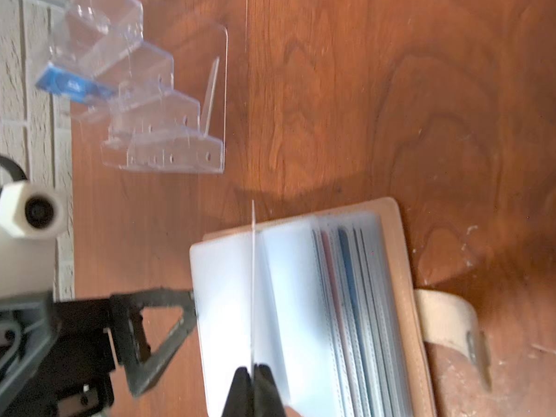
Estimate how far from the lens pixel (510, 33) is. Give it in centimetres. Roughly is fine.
12 centimetres.

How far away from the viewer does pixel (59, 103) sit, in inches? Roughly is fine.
24 inches.

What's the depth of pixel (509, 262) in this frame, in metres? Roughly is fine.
0.13 metres.

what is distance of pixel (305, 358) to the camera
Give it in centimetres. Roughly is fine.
16 centimetres.

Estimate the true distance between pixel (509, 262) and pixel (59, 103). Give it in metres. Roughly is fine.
0.76 metres.

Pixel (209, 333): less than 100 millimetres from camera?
Nope.

